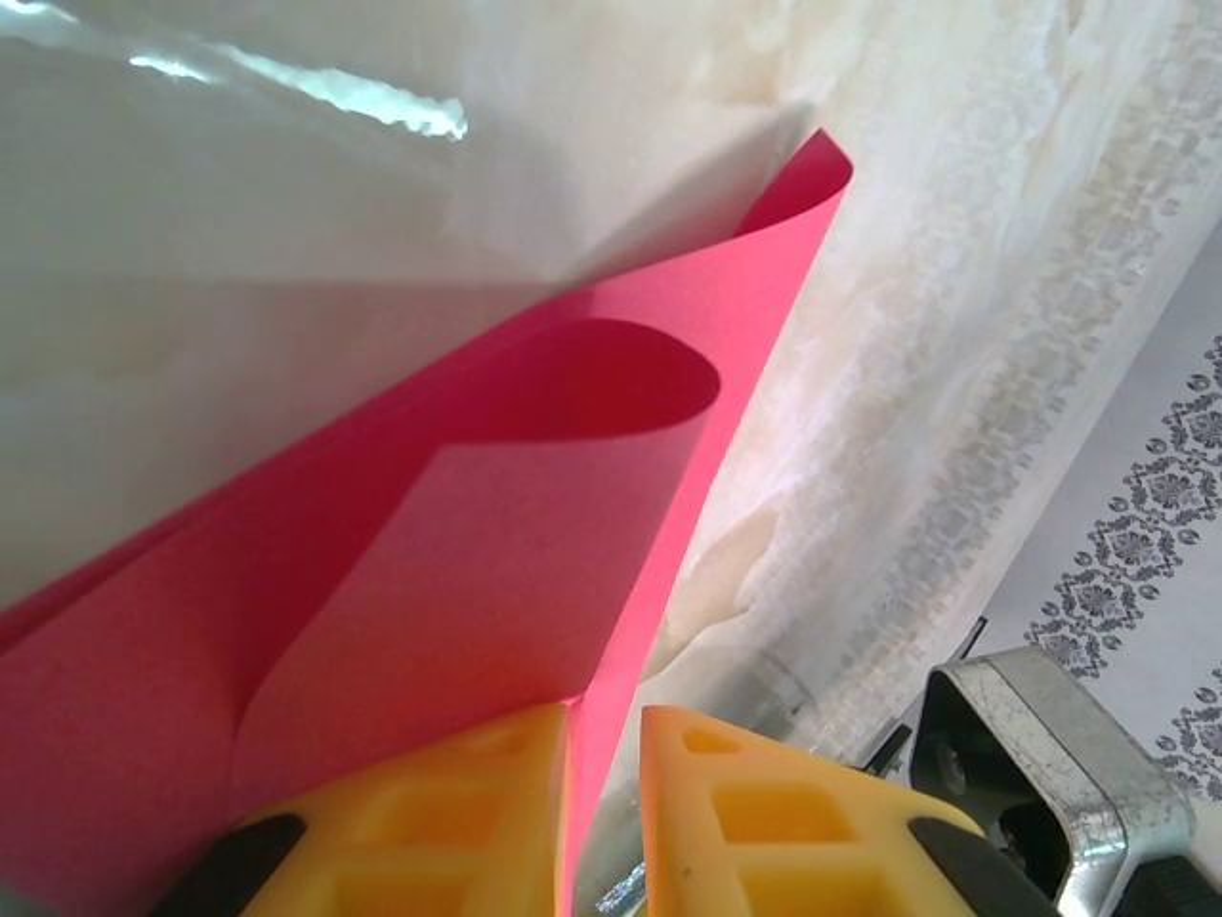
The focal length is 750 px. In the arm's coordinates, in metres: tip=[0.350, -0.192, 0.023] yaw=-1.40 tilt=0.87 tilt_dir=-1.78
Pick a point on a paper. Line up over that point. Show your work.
Paper: at (478, 574)
Where the gripper would land: (589, 725)
Offset right in the image ≈ -0.011 m
Offset up in the image ≈ 0.038 m
Image right, in the arm's axes = (cos(yaw), sin(yaw)) = (cos(-1.40), sin(-1.40)) = (0.170, -0.985)
Image up, in the arm's axes = (-sin(yaw), cos(yaw)) = (0.985, 0.170)
Move = offset right × image right + offset up × image up = -0.011 × (0.170, -0.985) + 0.038 × (0.985, 0.170) = (0.036, 0.017) m
Target = tip + move = (0.350, -0.192) + (0.036, 0.017) = (0.386, -0.175) m
Length of the move = √(0.036² + 0.017²) = 0.040 m
Lined up already (within 0.02 m)? 0.040 ≥ 0.02, so no
